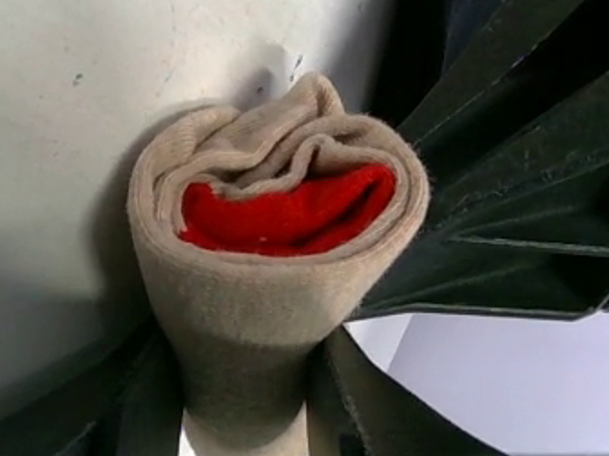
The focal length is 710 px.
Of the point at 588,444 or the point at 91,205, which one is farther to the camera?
the point at 588,444

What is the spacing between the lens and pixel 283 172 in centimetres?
12.2

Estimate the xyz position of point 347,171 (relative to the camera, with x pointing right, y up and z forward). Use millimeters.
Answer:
(7, 10, 121)

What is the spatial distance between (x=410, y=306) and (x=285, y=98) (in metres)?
0.063

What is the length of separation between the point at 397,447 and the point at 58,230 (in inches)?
2.29

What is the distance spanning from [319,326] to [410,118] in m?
0.062

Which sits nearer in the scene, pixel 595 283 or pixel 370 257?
pixel 370 257

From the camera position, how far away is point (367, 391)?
0.096m

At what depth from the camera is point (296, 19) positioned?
0.149 meters

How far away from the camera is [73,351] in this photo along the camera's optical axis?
4.71 inches

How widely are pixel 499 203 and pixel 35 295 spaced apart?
9.3cm

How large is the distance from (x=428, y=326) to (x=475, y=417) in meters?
0.086

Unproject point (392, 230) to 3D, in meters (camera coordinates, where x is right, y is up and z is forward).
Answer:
(0.014, 0.000, 0.112)

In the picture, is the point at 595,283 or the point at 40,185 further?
the point at 595,283

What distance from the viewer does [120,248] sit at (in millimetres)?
121

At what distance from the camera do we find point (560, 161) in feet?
0.457

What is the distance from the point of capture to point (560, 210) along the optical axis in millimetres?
160

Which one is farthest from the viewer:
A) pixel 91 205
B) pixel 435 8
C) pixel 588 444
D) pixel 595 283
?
pixel 588 444

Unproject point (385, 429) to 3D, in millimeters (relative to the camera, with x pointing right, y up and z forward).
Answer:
(9, -23, 82)

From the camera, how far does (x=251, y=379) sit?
0.407 ft

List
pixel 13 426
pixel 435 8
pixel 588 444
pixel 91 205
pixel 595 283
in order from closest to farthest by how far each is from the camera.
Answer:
pixel 13 426 < pixel 91 205 < pixel 595 283 < pixel 435 8 < pixel 588 444

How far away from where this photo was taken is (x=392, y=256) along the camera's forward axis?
0.372 feet

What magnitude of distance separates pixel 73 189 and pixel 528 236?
0.099 metres
